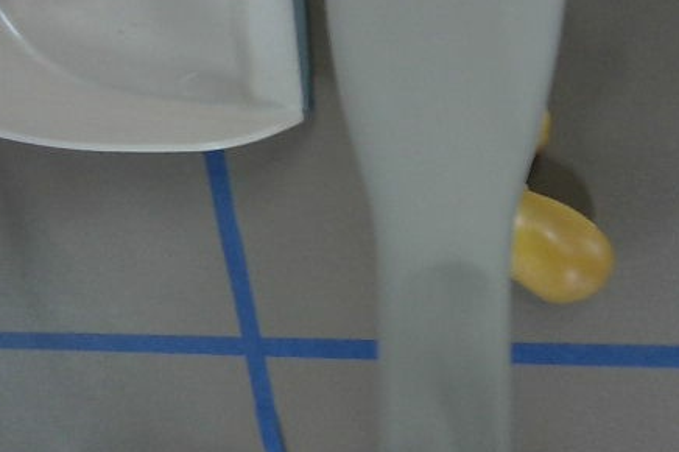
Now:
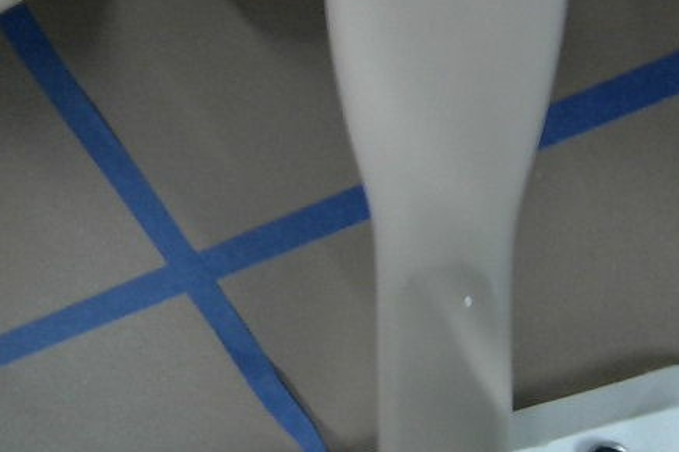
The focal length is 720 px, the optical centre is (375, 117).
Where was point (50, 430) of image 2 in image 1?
[122, 400]
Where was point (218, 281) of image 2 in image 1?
[266, 358]
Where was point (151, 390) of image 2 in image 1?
[197, 401]
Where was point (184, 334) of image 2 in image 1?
[232, 378]
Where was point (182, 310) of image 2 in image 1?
[237, 365]
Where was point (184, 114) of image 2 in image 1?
[288, 264]
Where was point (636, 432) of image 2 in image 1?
out of view
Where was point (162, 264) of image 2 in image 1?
[238, 335]
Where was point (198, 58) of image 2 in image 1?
[309, 241]
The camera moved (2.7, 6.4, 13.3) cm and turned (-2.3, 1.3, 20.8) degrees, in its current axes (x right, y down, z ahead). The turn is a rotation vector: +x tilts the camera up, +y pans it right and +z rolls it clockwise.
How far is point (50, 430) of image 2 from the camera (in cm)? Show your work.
Match in image 1: (122, 400)
Lens distortion: small
Corrected for the turn = (122, 400) rotated by (2.3, -1.3, -20.8) degrees = (219, 442)
Parallax in x = 219 − 50 = 169 px
Pixels from centre = 219 − 375 = -156 px
Depth = (focal length × move right − pixels from centre × move ahead) ÷ parallax = (720 × 2.7 − (-156) × 13.3) ÷ 169 = (1944 − (-2074.8)) ÷ 169 = 4018.8 ÷ 169 = 23.8 cm
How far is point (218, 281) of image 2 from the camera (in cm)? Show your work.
Match in image 1: (266, 358)
Lens distortion: small
Corrected for the turn = (266, 358) rotated by (2.3, -1.3, -20.8) degrees = (338, 353)
Parallax in x = 338 − 218 = 120 px
Pixels from centre = 338 − 375 = -37 px
Depth = (focal length × move right − pixels from centre × move ahead) ÷ parallax = (720 × 2.7 − (-37) × 13.3) ÷ 120 = (1944 − (-492.1)) ÷ 120 = 2436.1 ÷ 120 = 20.3 cm
